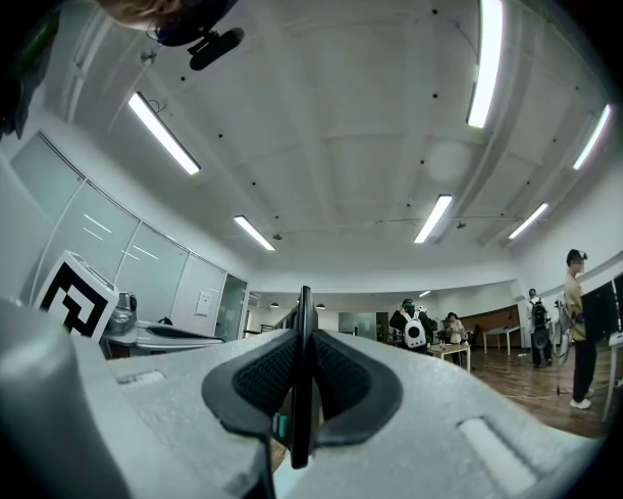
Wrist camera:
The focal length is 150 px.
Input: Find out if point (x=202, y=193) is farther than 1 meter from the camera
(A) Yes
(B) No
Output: (A)
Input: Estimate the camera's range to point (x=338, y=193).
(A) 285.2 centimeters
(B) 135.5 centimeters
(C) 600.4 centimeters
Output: (A)
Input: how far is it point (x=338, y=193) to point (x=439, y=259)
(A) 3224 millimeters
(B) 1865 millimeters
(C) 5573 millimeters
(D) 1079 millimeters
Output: (A)
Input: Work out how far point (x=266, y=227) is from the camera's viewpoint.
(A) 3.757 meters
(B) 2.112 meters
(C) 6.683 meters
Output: (A)
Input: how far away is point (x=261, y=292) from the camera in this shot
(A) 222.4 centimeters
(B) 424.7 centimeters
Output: (B)
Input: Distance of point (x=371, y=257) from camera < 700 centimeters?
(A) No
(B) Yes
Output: (B)
